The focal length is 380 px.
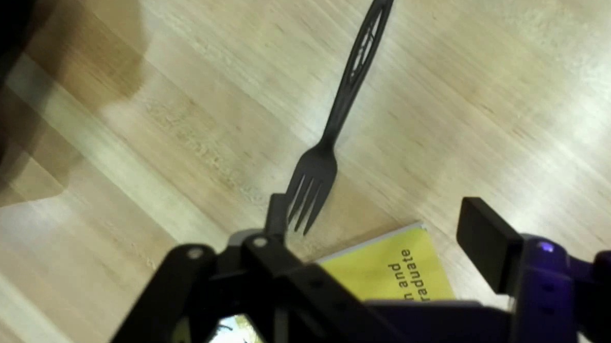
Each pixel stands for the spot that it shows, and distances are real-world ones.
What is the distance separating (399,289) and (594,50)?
0.180 m

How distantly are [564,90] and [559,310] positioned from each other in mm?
184

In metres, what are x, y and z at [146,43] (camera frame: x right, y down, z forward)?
(-0.105, -0.085, 0.252)

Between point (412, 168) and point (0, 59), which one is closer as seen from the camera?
point (412, 168)

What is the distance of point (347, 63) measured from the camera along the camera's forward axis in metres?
0.235

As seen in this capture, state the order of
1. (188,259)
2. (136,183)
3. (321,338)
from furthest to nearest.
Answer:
(136,183) > (188,259) > (321,338)

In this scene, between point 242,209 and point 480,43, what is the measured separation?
179 millimetres

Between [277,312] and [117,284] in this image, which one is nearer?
[277,312]

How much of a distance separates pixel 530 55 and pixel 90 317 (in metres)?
0.332

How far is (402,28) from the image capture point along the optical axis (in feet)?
0.758

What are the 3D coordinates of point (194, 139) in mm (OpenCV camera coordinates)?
(-73, -21, 249)

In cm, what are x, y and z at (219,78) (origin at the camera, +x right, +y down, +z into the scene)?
(-5.6, -6.1, 24.6)

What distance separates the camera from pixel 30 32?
263 mm

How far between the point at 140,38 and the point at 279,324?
0.741 ft

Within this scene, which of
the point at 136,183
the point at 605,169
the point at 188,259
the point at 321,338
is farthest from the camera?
the point at 136,183

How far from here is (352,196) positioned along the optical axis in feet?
0.777

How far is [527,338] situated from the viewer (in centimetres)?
7.2

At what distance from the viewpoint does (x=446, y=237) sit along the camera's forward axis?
0.230 meters

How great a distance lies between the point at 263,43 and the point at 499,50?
14.3cm

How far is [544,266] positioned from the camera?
0.105 metres

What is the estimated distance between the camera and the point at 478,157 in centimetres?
22.7

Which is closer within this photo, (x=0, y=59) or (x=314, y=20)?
(x=314, y=20)

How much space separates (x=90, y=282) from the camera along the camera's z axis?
262mm
